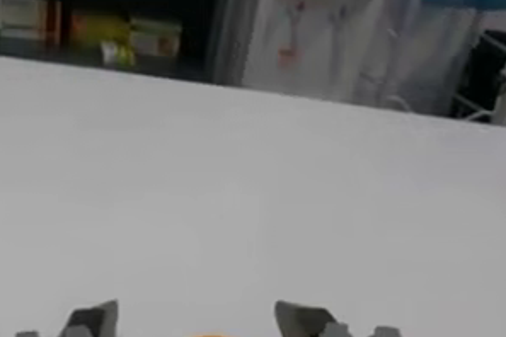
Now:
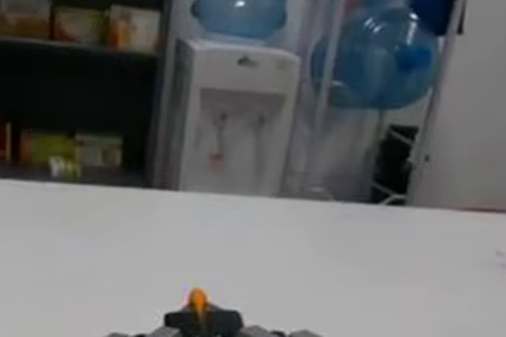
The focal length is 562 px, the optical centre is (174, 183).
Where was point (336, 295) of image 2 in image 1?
[486, 253]
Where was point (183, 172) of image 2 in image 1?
[247, 69]
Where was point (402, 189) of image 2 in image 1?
[490, 105]
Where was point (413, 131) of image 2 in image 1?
out of view
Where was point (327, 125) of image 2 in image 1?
[415, 24]
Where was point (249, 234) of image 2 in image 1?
[359, 156]
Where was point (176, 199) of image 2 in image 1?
[262, 103]
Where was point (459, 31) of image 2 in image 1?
out of view
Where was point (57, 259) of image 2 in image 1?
[114, 175]
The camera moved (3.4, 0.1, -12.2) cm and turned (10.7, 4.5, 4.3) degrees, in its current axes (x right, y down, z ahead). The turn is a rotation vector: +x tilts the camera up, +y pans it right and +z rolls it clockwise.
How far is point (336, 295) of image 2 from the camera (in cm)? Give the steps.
Match in image 1: (486, 253)
Lens distortion: small
Corrected for the turn = (486, 253) rotated by (-10.7, -4.5, -4.3) degrees = (449, 336)
Disparity in x = 449 − 336 = 113 px
Pixels from centre = 449 − 174 = 275 px
Depth = (focal length × move right − pixels from centre × move ahead) ÷ disparity = (562 × 3.4 − 275 × (-12.2)) ÷ 113 = (1910.8 − (-3355)) ÷ 113 = 5265.8 ÷ 113 = 46.6 cm
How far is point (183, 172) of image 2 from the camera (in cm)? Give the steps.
Match in image 1: (247, 69)
Lens distortion: small
Corrected for the turn = (247, 69) rotated by (-10.7, -4.5, -4.3) degrees = (197, 172)
Disparity in x = 197 − 183 = 14 px
Pixels from centre = 197 − 174 = 23 px
Depth = (focal length × move right − pixels from centre × move ahead) ÷ disparity = (562 × 3.4 − 23 × (-12.2)) ÷ 14 = (1910.8 − (-280.6)) ÷ 14 = 2191.4 ÷ 14 = 156.5 cm
